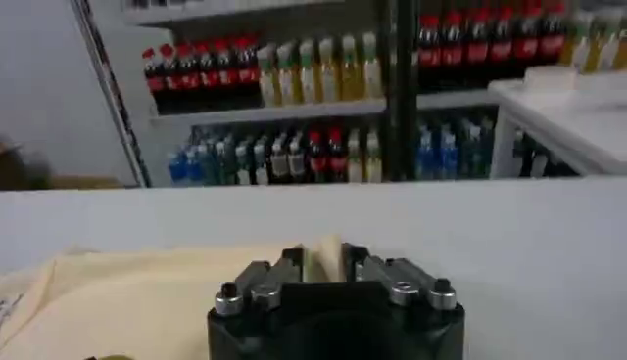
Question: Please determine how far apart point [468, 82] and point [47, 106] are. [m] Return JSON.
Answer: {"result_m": 2.33}

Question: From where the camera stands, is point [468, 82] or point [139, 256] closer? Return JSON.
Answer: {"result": "point [139, 256]"}

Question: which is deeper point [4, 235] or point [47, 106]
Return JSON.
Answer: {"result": "point [47, 106]"}

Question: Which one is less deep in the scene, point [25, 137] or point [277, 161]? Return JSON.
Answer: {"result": "point [277, 161]"}

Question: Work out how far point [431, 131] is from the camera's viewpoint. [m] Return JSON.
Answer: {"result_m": 1.22}

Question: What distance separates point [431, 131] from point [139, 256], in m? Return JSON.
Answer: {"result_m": 1.15}

